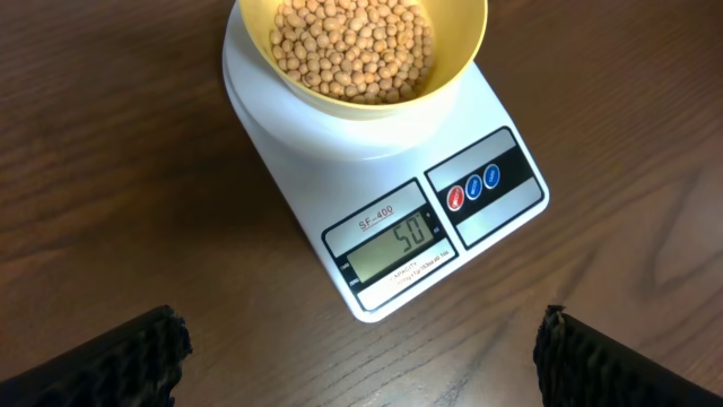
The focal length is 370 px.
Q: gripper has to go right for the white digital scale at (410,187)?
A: yes
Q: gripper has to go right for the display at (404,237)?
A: yes
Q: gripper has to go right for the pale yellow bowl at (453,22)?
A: yes
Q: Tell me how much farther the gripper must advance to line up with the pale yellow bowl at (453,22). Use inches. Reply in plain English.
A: Ignoring sideways offset, the pale yellow bowl at (453,22) is ahead of the fingertips along the approach axis by 6.1 in.
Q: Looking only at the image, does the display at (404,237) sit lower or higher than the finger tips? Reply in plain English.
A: In the image, the display at (404,237) appears higher than the finger tips.
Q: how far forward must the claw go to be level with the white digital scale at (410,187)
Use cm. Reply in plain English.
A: The approach depth from the fingertips to the white digital scale at (410,187) is about 13.4 cm.
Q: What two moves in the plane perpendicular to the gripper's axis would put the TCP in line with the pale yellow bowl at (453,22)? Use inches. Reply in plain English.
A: To line the gripper up with the pale yellow bowl at (453,22) in its own frame, it should move 1.9 in to the right and 2.9 in up.
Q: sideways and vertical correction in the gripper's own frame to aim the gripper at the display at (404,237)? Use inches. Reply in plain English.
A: The in-plane displacement from the gripper axis to the display at (404,237) amounts to 1.0 in to the right and 1.7 in down.
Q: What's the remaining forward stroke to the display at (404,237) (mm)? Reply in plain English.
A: Ignoring sideways offset, the display at (404,237) is ahead of the fingertips along the approach axis by 118 mm.
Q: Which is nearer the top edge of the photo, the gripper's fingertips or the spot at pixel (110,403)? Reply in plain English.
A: The gripper's fingertips are nearer the top of the photo than the spot at pixel (110,403).
